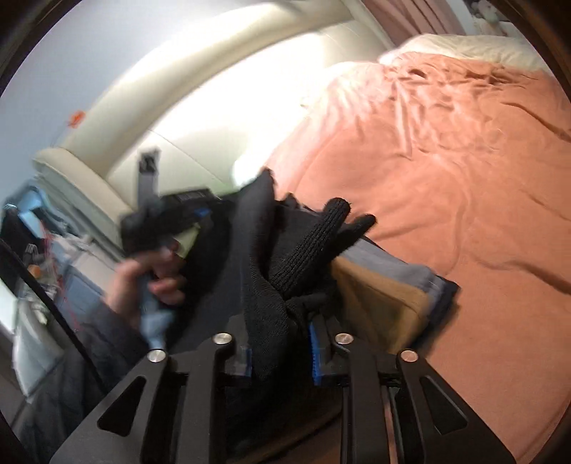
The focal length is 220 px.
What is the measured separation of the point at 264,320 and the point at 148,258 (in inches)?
6.74

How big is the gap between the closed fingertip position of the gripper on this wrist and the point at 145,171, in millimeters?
231

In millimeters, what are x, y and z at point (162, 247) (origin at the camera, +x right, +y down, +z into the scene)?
(-126, 5, 203)

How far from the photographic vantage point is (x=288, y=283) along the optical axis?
4.03 inches

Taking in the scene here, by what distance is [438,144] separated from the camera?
1.126ft

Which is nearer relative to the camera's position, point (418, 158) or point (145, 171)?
point (145, 171)

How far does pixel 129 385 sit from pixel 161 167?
3.240 feet

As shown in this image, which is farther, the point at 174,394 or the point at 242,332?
the point at 242,332

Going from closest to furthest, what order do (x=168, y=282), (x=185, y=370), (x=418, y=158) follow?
1. (x=185, y=370)
2. (x=168, y=282)
3. (x=418, y=158)

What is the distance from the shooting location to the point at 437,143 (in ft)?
1.138

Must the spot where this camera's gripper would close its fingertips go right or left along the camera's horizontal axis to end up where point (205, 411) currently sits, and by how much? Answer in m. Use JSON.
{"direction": "left", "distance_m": 0.022}

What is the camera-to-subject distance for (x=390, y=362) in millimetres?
67

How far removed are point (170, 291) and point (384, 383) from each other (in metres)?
0.206

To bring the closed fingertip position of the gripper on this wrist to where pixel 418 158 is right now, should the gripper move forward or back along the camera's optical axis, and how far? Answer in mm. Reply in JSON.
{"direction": "forward", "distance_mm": 232}

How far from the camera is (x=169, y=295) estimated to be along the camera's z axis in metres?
0.201

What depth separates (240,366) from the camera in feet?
0.227

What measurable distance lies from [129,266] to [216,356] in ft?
0.611

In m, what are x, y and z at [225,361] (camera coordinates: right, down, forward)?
(-0.022, 0.044, 0.071)

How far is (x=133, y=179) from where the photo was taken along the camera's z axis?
0.780 m

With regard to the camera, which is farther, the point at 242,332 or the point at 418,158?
the point at 418,158

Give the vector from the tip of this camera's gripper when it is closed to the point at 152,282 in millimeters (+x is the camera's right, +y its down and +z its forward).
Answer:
(-141, 5, 72)

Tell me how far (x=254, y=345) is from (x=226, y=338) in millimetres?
12

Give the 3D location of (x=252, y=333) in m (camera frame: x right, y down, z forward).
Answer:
(-0.013, 0.037, 0.084)

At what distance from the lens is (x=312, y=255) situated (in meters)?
0.107

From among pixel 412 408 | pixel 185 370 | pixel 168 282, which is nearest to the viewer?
pixel 412 408

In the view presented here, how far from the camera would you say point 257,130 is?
0.790m

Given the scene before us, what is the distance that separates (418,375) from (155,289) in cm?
22.7
